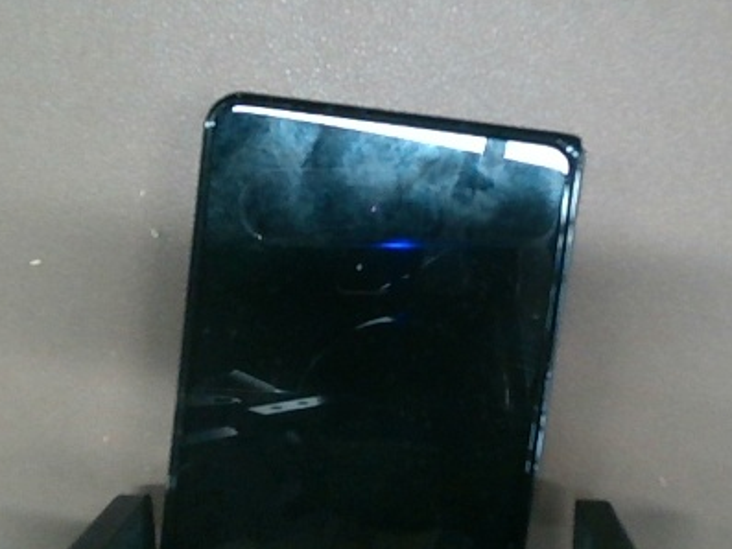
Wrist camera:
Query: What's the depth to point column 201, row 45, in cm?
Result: about 14.1 cm
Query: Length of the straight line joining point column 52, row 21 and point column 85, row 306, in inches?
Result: about 2.2 in
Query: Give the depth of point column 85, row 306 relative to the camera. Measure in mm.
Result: about 149 mm
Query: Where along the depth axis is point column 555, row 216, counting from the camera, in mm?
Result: about 129 mm
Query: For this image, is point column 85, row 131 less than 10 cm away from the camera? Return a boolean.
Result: false
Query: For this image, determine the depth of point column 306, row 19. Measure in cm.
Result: about 13.8 cm
